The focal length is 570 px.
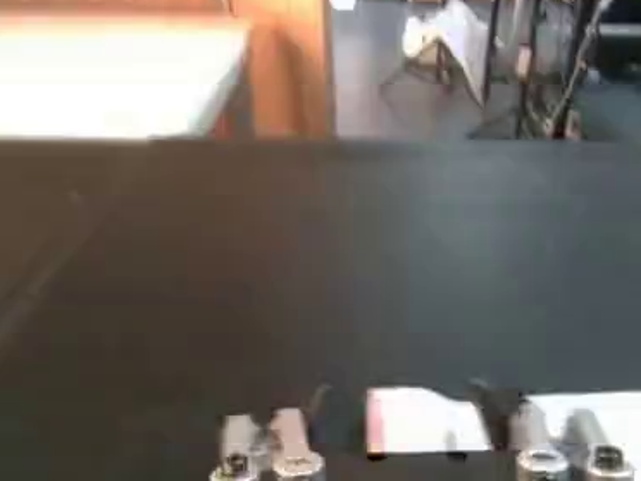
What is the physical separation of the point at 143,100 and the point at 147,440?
18.58 inches

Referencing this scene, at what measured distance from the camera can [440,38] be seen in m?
3.11

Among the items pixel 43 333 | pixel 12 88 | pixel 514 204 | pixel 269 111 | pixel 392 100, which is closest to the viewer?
pixel 43 333

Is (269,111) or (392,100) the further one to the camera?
(392,100)

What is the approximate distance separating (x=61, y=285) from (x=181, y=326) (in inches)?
3.45

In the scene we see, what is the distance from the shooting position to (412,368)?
0.27 meters

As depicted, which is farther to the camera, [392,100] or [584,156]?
[392,100]

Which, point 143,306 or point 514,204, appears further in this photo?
point 514,204

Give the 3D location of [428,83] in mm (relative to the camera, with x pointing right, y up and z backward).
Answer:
(667, 958, -3470)

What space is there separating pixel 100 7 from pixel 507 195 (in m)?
0.99

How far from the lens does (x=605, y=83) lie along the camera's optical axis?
11.380 ft

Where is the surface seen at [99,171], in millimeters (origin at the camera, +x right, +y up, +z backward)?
(-176, 55, -477)

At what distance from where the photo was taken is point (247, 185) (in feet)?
1.48

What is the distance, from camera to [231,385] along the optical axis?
0.27m

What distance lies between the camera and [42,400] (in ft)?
0.88

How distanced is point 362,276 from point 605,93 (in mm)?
3528

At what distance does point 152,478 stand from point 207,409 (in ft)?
0.13

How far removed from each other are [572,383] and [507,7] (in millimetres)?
3460

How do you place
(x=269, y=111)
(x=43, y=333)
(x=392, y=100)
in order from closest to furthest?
(x=43, y=333)
(x=269, y=111)
(x=392, y=100)

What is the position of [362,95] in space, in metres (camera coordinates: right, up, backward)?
(0.251, 0.826, -3.281)

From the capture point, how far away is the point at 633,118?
2915 millimetres

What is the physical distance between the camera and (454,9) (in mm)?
3185

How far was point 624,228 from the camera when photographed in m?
0.38
